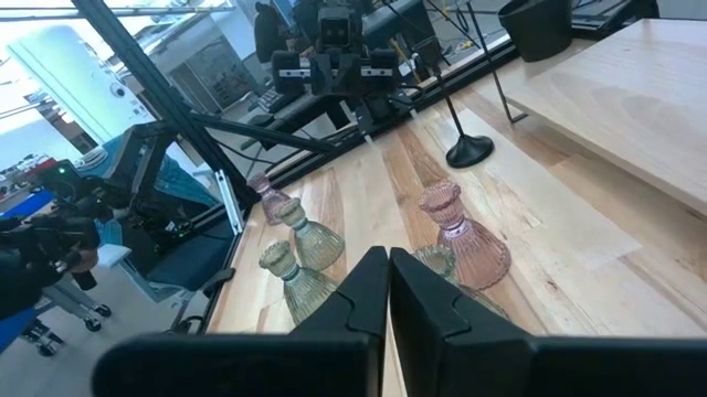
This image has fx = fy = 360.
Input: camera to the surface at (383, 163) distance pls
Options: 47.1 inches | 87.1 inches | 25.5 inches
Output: 25.5 inches
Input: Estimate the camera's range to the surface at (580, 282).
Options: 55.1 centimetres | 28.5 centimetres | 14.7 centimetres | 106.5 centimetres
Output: 28.5 centimetres
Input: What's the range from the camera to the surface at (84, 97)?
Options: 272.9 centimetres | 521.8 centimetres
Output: 272.9 centimetres
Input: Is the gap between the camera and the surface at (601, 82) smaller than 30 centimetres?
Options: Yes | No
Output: No
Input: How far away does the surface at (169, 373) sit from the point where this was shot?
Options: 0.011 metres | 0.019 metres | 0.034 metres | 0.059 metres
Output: 0.034 metres
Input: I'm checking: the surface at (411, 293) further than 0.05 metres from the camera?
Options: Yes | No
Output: Yes
